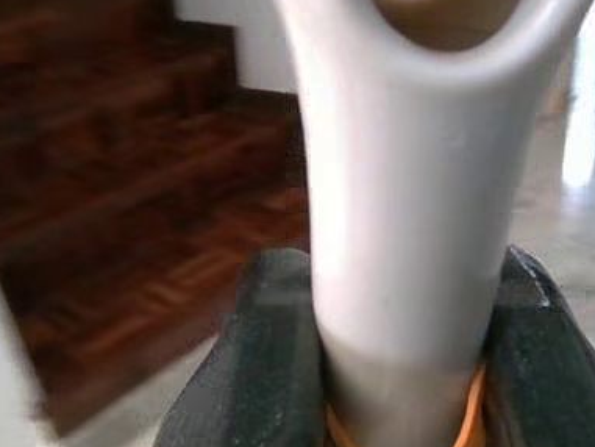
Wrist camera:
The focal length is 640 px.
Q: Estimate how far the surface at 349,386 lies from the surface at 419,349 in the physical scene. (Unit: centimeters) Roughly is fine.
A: approximately 1 centimeter
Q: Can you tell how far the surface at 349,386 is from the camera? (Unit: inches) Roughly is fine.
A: approximately 3 inches
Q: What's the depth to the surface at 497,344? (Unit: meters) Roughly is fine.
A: approximately 0.07 meters
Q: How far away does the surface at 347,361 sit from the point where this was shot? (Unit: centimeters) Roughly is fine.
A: approximately 7 centimeters
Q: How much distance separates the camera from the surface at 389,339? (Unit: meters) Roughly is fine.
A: approximately 0.07 meters
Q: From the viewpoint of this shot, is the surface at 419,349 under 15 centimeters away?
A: yes
